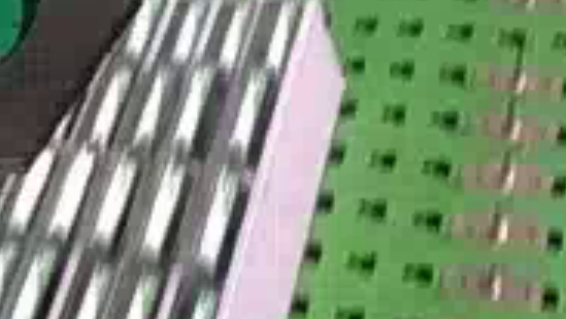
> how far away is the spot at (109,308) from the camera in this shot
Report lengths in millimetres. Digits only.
468
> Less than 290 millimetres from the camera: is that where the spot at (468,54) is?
nope
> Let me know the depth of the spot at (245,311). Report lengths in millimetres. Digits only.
495
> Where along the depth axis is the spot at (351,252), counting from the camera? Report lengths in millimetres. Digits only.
607
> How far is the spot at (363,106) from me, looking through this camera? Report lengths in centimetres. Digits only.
66.2
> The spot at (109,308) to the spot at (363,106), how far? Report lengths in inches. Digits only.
12.6
